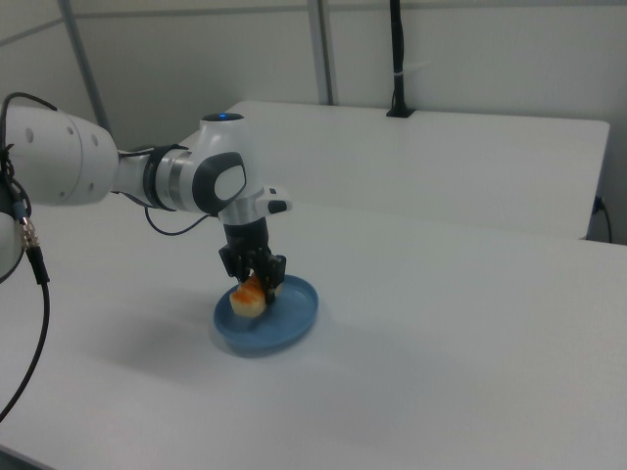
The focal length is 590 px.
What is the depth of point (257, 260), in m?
1.053
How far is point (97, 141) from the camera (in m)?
0.688
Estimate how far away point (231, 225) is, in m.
1.023
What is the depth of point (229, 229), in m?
1.012
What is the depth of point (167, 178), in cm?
88.7
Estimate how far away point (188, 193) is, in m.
0.873
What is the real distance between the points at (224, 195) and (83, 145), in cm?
26.5
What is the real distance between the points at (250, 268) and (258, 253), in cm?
4.7
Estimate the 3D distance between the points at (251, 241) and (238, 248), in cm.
2.6
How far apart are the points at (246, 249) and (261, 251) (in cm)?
2.8
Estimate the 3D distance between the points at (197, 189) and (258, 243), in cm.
19.1
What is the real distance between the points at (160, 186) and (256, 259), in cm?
23.5
